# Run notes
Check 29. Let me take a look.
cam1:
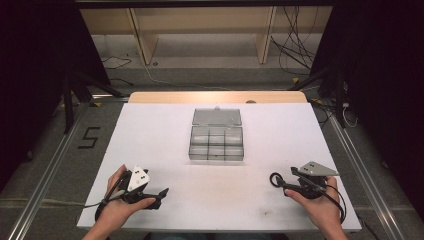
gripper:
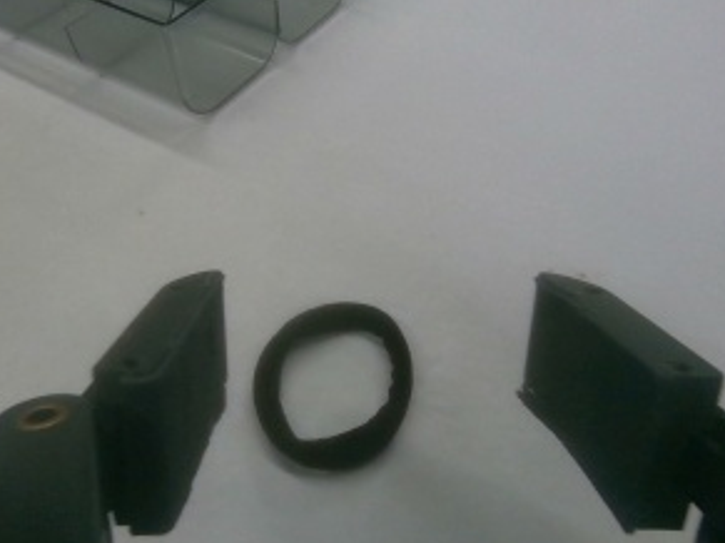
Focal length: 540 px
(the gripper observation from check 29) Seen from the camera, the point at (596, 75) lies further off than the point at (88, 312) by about 0.079 meters.
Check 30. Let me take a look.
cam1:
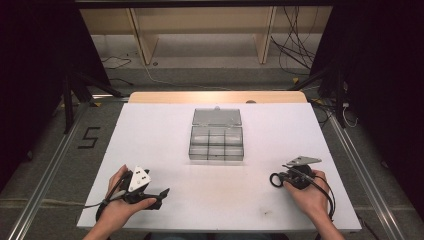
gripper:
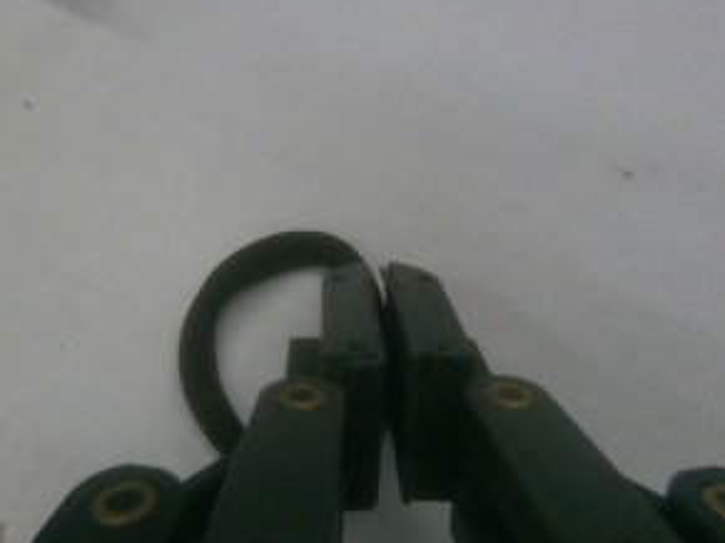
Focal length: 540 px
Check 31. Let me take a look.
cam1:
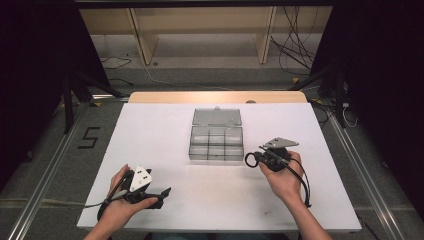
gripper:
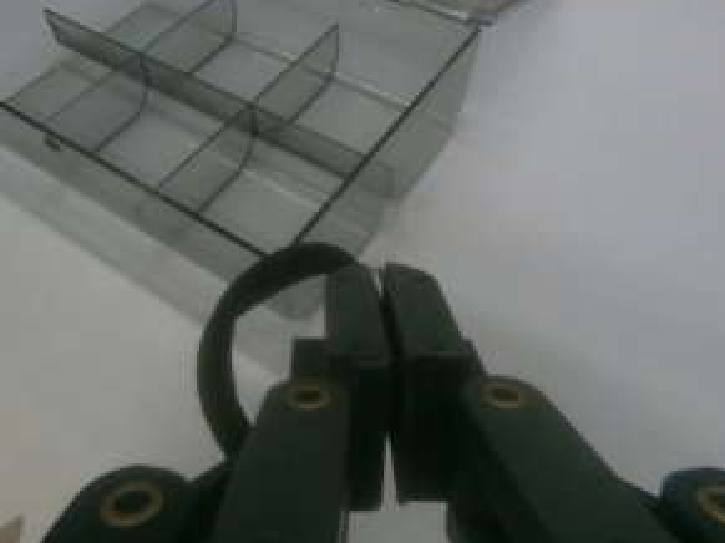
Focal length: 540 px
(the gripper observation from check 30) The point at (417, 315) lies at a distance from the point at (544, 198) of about 0.063 meters.
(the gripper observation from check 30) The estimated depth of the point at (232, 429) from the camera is 0.094 meters.
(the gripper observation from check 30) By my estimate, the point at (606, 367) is 0.115 meters from the camera.
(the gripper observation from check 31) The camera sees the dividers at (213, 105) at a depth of 0.217 meters.
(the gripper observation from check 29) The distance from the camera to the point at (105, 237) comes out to 0.181 meters.
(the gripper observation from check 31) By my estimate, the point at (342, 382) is 0.075 meters from the camera.
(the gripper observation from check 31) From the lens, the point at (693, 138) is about 0.232 meters away.
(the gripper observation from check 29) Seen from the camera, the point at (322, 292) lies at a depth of 0.171 meters.
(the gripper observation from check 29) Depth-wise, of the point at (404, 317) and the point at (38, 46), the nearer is the point at (404, 317).
